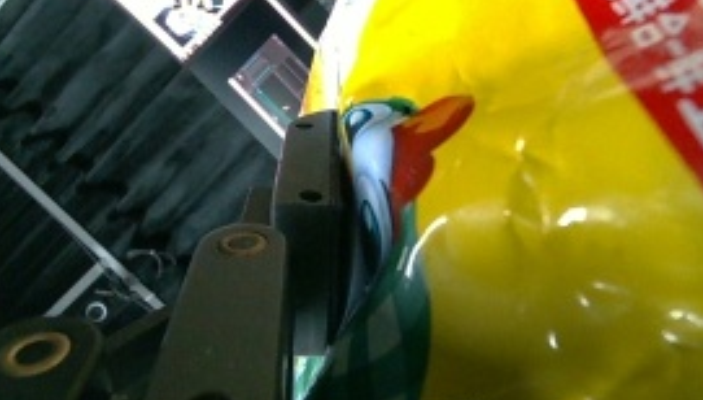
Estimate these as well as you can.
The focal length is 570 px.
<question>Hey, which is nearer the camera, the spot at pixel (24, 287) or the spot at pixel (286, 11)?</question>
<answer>The spot at pixel (286, 11)</answer>
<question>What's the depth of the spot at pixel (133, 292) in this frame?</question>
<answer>250 cm</answer>
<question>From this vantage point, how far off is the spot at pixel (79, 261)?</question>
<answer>249 cm</answer>
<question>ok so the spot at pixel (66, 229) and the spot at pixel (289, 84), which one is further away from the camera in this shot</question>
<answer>The spot at pixel (66, 229)</answer>
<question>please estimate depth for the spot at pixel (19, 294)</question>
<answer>253 cm</answer>
